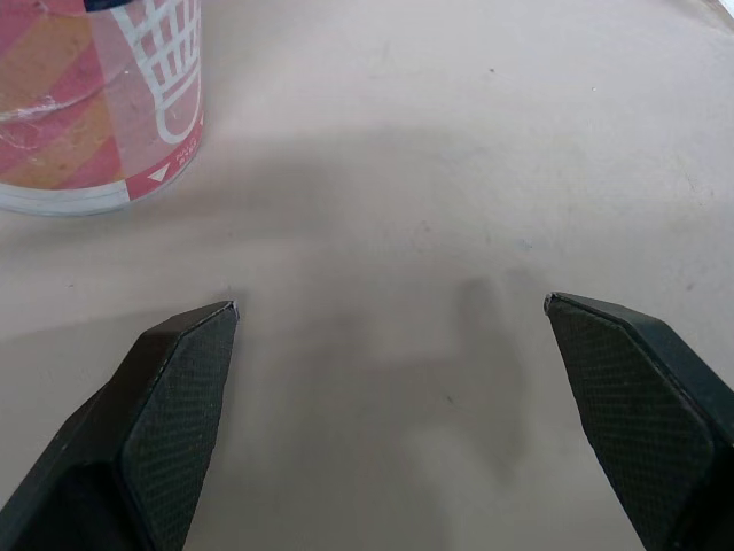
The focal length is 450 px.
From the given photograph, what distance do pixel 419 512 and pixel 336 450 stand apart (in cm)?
2.2

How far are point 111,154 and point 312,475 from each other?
0.084 meters

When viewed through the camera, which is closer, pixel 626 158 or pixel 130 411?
pixel 130 411

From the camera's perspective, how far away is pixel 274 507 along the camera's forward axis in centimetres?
8.7

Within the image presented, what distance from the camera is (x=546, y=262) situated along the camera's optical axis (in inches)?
5.37

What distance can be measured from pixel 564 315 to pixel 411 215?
5.4cm

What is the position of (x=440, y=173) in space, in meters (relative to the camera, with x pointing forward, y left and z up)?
(0.145, -0.023, 0.032)

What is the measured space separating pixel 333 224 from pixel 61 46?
0.229 ft

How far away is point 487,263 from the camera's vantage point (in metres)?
0.131

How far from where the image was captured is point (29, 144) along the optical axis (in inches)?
3.66

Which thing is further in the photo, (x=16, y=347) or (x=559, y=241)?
(x=559, y=241)

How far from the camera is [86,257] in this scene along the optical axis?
0.351ft

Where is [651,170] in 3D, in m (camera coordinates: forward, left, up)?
(0.170, -0.108, 0.040)

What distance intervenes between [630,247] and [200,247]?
0.131m

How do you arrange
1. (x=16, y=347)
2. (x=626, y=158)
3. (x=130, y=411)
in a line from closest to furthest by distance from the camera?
1. (x=130, y=411)
2. (x=16, y=347)
3. (x=626, y=158)

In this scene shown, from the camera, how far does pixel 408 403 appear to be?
0.106 m

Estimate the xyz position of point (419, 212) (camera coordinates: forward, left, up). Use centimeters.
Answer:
(13.4, -1.5, 1.9)

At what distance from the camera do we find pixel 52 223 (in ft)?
0.357

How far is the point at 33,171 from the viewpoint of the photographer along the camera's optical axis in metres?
0.099

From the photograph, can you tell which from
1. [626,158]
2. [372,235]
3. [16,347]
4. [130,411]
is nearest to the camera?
[130,411]

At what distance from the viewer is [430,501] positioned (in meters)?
0.096

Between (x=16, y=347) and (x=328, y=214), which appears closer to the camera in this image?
(x=16, y=347)
